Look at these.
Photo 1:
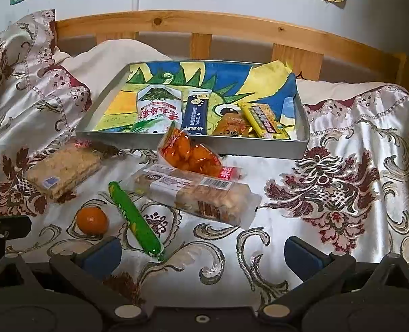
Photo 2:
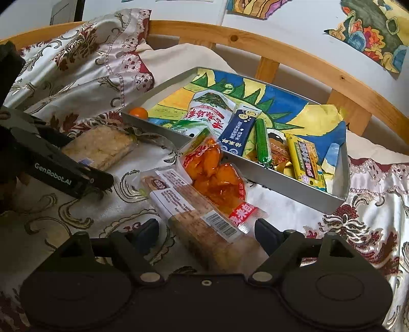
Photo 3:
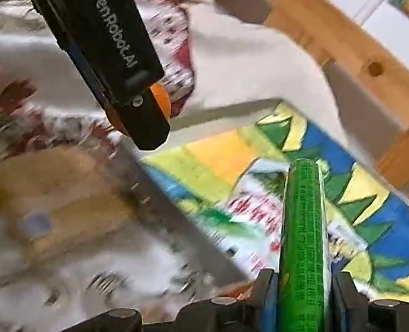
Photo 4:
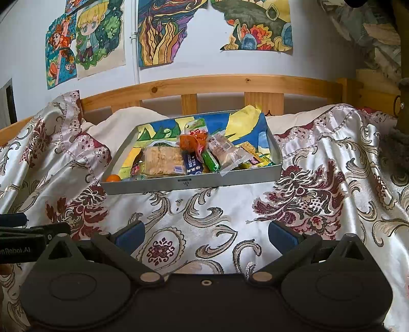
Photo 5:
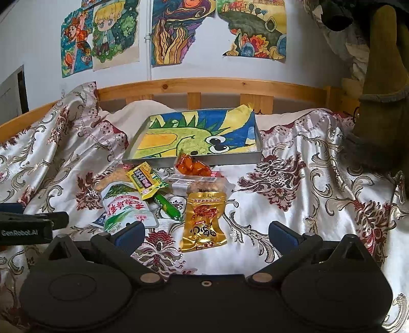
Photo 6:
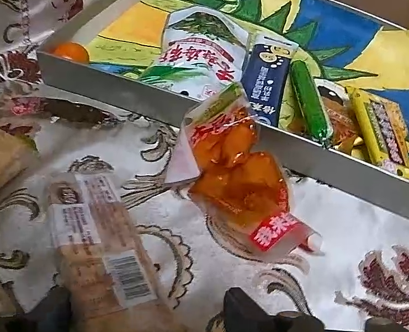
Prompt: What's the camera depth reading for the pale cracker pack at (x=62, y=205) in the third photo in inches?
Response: 12.0

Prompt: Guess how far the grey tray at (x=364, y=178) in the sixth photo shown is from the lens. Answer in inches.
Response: 10.6

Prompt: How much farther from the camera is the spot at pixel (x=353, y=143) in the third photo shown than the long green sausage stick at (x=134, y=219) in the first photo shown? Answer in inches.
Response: 13.6

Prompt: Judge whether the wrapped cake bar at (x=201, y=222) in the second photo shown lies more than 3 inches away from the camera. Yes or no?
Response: Yes.

